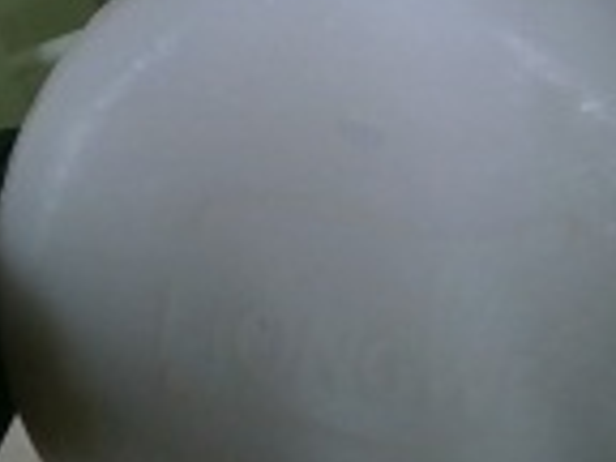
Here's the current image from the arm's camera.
the camera and the round white soap bar near (x=378, y=293) more than 6 inches apart? True or false? Answer: False
Can you estimate how far the surface at (x=365, y=335) is from the surface at (x=100, y=228)? Answer: 0.8 inches
Please verify whether the lens is less than 1 inch from the surface at (x=528, y=198). True or false? Answer: False
How far is it from the round white soap bar near (x=378, y=293) over to the surface at (x=464, y=117)? Answer: 0.5 inches
Depth of the surface at (x=100, y=228) from the viewer? Answer: 2.7 inches
Calculate the distance from the surface at (x=528, y=198) to the surface at (x=327, y=412). Answer: 0.8 inches
Estimate depth: the surface at (x=327, y=412). Answer: 2.8 inches
Find the distance between the surface at (x=365, y=335) and the camera. Answer: 2.7 inches
